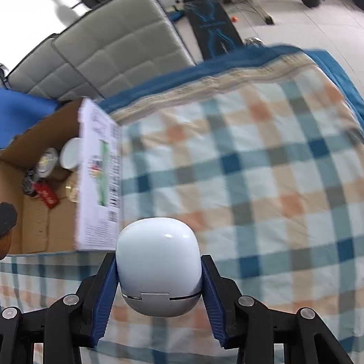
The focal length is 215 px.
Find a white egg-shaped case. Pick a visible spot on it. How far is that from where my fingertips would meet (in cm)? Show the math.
Where the fingertips would meet: at (159, 263), depth ≈ 12.9 cm
White egg-shaped case: at (158, 270), depth ≈ 10.0 cm
Ahead = object depth − fingertip depth = 10.0 − 12.9 = -2.9 cm
Right of the fingertips ≈ -0.1 cm
Down from the fingertips ≈ -0.4 cm
Distance = √(ahead² + right² + down²) = √((-2.9)² + (-0.1)² + (-0.4)²) = 2.9 cm
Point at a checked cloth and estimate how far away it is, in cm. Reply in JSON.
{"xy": [263, 184], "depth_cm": 26.8}
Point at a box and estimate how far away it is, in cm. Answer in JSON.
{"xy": [34, 225], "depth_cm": 45.5}
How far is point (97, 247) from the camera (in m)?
0.283
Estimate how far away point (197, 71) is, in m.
0.332
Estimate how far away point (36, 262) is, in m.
0.437
